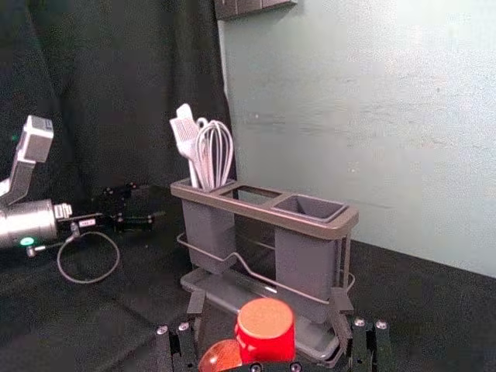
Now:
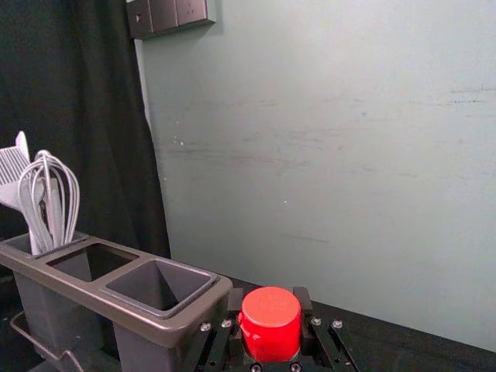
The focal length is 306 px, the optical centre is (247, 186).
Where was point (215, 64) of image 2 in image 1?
[294, 43]
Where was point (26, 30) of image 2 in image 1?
[135, 17]
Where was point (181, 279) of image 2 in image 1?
[316, 208]
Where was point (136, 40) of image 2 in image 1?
[219, 21]
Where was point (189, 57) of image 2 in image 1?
[269, 37]
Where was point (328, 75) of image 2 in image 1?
[405, 53]
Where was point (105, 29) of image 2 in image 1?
[194, 12]
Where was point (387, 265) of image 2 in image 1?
[448, 231]
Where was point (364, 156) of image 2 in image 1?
[435, 129]
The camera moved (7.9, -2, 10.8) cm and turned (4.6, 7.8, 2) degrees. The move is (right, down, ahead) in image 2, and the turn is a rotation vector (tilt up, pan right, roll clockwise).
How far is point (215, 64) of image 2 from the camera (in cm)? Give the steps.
Same point in image 1: (294, 43)
Lens distortion: small
Corrected for the turn = (294, 43) rotated by (-4.6, -7.8, -2) degrees = (247, 72)
Parallax in x = 247 − 215 = 32 px
Pixels from centre = 247 − 247 = 0 px
Depth = (focal length × move right − pixels from centre × move ahead) ÷ parallax = (306 × 7.9 − 0 × 10.8) ÷ 32 = (2417.4 − 0) ÷ 32 = 2417.4 ÷ 32 = 75.5 cm
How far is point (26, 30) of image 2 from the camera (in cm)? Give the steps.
Same point in image 1: (135, 17)
Lens distortion: small
Corrected for the turn = (135, 17) rotated by (-4.6, -7.8, -2) degrees = (85, 43)
Parallax in x = 85 − 26 = 59 px
Pixels from centre = 85 − 247 = -162 px
Depth = (focal length × move right − pixels from centre × move ahead) ÷ parallax = (306 × 7.9 − (-162) × 10.8) ÷ 59 = (2417.4 − (-1749.6)) ÷ 59 = 4167 ÷ 59 = 70.6 cm
